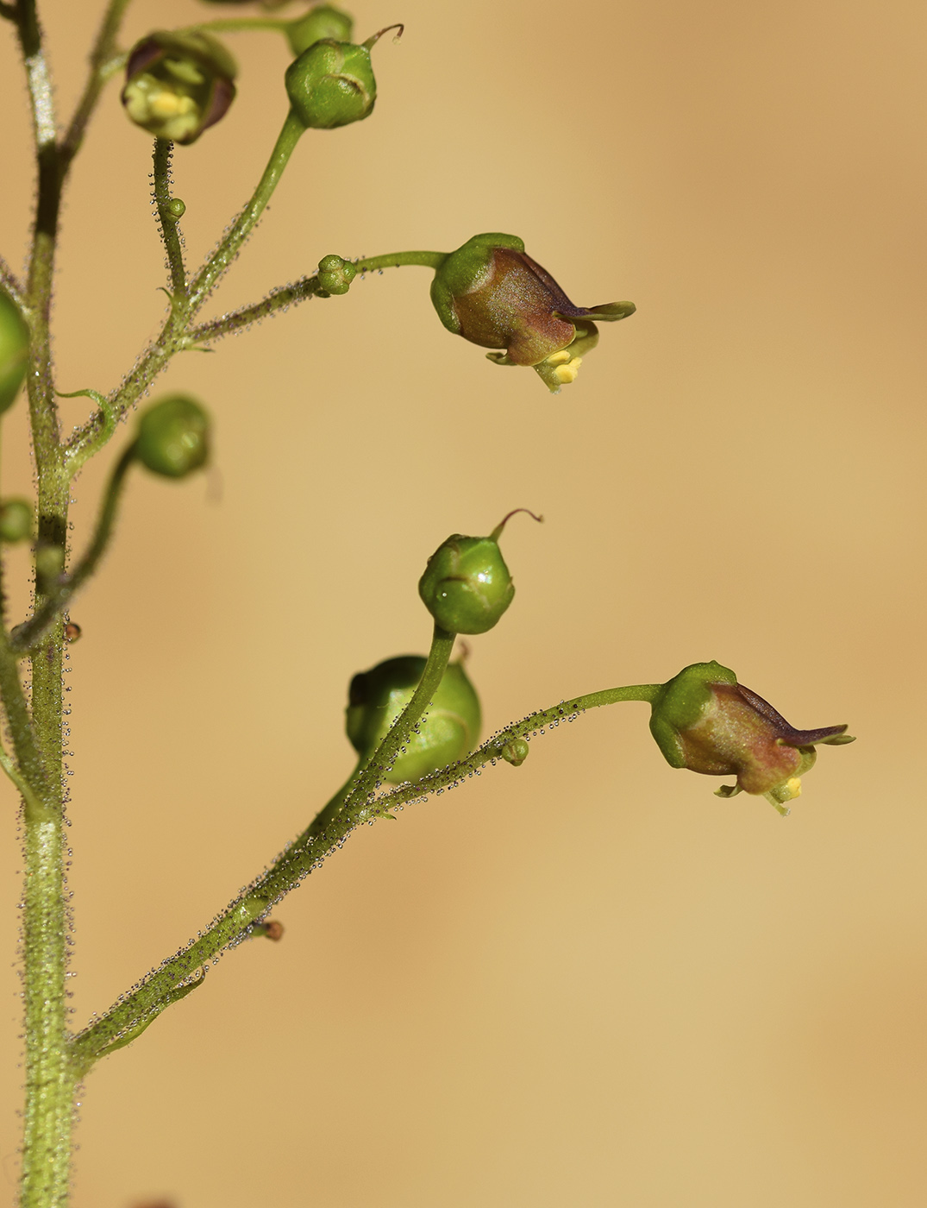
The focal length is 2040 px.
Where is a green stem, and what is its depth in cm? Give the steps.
Pixel: (311, 858)
Opposite edges: (75, 1041), (654, 684)
Apparent size = √((654 - 75)² + (1041 - 684)²) = 680 px
True size ≈ 2.8 cm
Distance from the camera = focal length · true size / apparent size = 2040 · 2.8 / 680 = 8.4 cm
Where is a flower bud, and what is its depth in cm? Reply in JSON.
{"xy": [735, 734], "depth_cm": 8.8}
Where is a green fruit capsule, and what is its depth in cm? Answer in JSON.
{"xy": [434, 727], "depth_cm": 9.5}
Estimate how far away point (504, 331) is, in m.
0.088
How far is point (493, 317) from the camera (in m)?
0.087
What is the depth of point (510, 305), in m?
0.087
